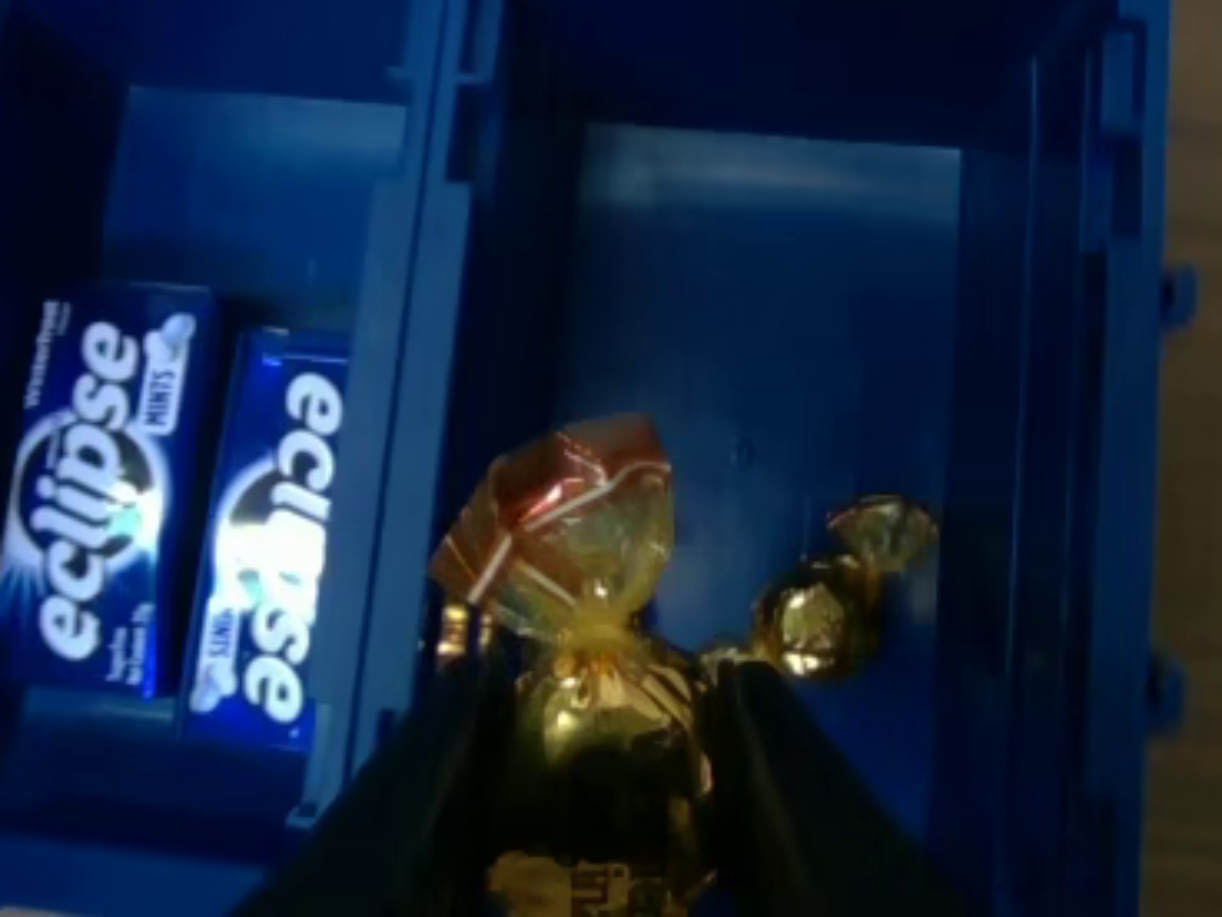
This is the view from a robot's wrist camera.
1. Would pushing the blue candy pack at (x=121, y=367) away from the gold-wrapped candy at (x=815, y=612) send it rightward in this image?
no
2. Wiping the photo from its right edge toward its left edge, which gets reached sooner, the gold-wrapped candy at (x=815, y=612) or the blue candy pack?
the gold-wrapped candy
